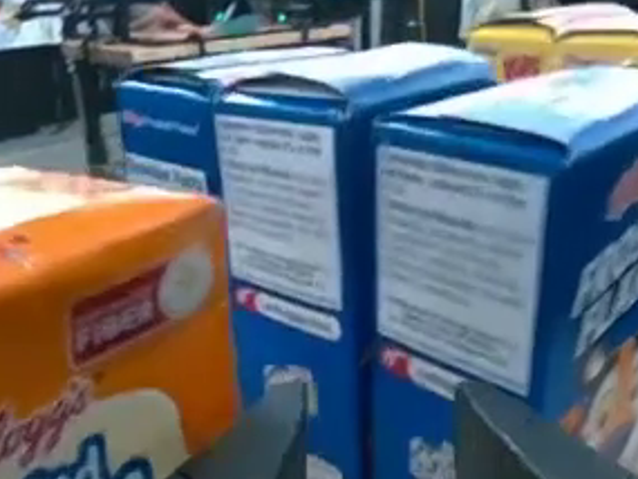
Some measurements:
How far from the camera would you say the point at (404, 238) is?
0.139 m.
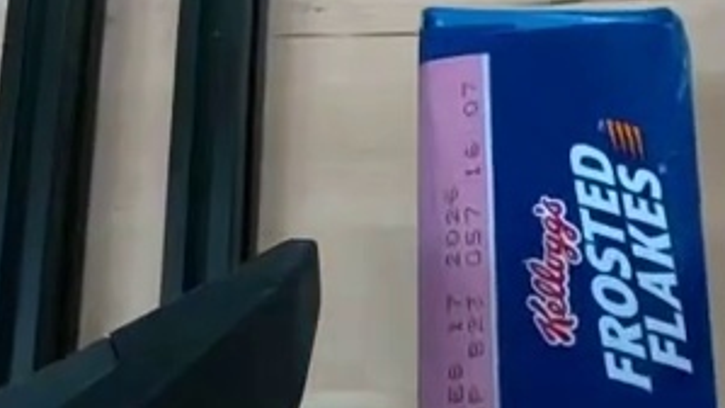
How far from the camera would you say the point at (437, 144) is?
0.110 m.
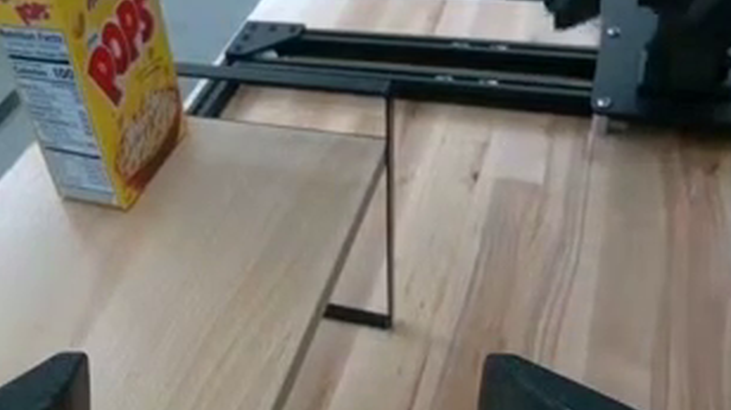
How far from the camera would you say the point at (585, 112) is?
0.659 m.
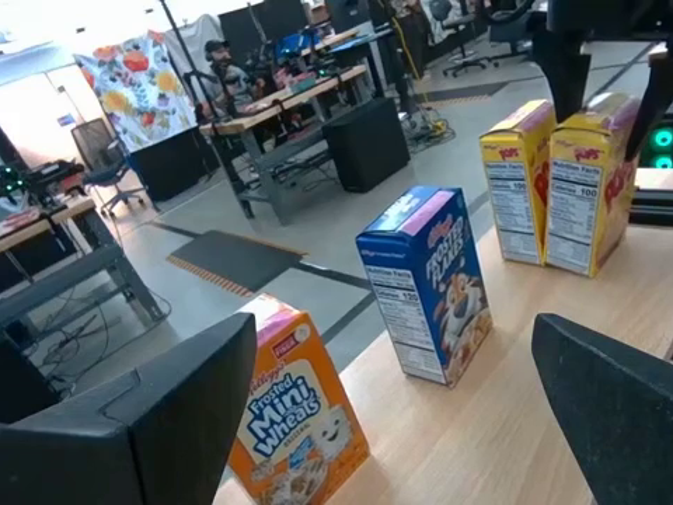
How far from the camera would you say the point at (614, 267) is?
0.357 m.
